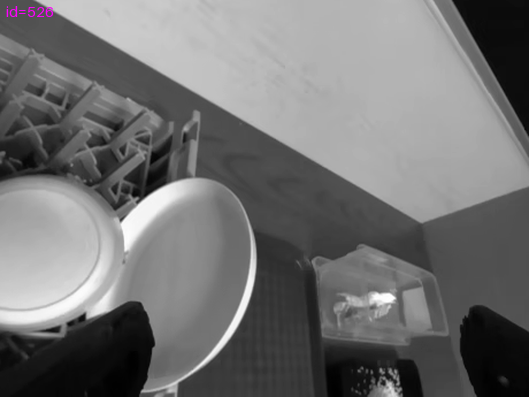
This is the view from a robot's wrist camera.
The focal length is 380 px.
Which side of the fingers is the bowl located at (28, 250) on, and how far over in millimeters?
184 mm left.
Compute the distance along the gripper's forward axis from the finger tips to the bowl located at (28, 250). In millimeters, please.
Roughly 131 mm.
